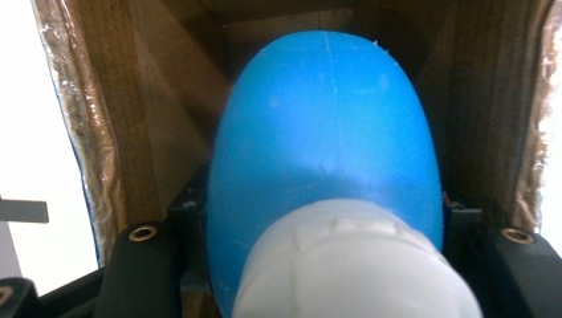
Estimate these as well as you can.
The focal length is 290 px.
Please tell me the depth of the point at column 20, row 191 as seen from the camera. [inches]
10.2 inches
Please tell me the depth of the point at column 24, row 94 as seen from the camera. [inches]
9.1 inches
Please tell me the depth of the blue bottle seen at column 325, row 133 as seen from the camera. [inches]
2.8 inches
Please tell me the depth of the point at column 526, row 74 as seen from the camera. [inches]
2.6 inches
Please tell me the depth of the point at column 481, row 72 as seen from the camera. [inches]
3.2 inches
